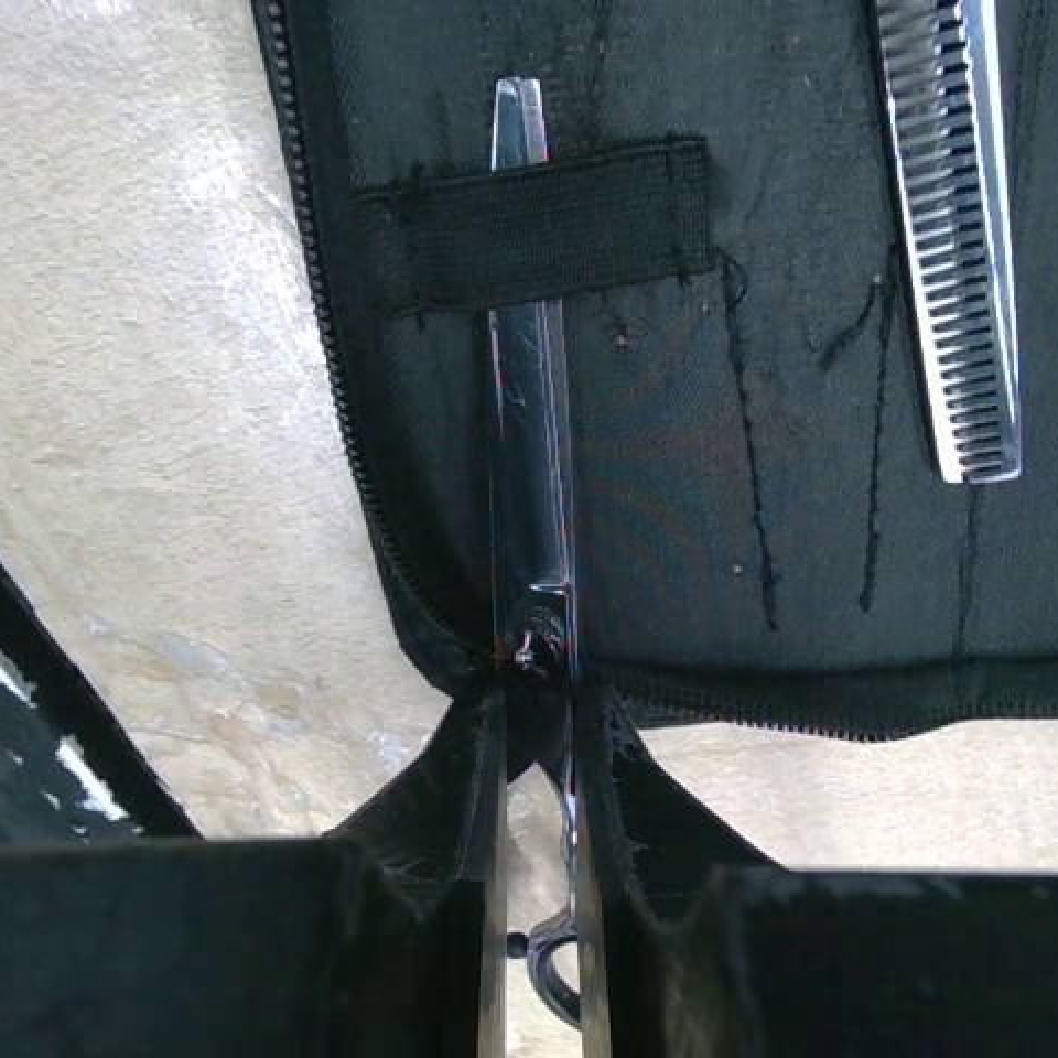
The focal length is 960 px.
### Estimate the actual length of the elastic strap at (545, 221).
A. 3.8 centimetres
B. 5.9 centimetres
A

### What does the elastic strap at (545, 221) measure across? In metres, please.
0.016 metres

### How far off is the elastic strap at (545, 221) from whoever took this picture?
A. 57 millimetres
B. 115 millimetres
B

